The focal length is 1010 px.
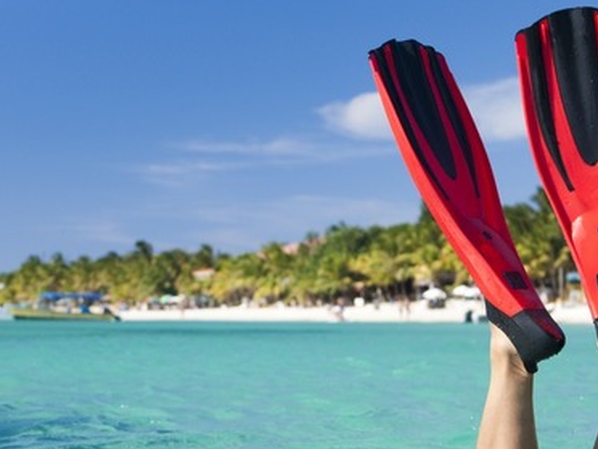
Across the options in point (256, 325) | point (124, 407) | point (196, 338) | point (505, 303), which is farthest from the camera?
point (256, 325)

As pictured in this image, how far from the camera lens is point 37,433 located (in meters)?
8.84

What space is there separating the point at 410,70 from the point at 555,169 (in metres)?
0.94

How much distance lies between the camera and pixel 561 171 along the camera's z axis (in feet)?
16.1

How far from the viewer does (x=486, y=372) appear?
1737cm

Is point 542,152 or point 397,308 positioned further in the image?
point 397,308

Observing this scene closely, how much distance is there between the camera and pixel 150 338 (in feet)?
138

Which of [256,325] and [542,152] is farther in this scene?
[256,325]

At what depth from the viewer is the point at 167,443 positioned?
26.9ft

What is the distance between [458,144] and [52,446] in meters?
4.48

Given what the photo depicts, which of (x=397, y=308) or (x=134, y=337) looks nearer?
(x=134, y=337)

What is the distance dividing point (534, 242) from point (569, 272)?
6.93 m

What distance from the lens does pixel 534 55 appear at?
16.6 feet

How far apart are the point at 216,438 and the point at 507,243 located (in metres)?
4.42

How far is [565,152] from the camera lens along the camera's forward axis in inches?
195

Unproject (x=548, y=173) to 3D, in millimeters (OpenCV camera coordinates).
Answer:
(1202, -246, 4921)

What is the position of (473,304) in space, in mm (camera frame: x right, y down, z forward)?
(10850, 5021, 63238)

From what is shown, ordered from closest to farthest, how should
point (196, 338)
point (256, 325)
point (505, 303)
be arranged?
1. point (505, 303)
2. point (196, 338)
3. point (256, 325)

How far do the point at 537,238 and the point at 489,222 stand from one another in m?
63.3

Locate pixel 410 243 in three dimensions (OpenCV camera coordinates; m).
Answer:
(8.76, 1.53, 79.72)

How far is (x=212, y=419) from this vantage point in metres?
10.2

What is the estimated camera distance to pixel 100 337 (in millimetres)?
45017

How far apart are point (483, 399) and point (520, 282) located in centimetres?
782
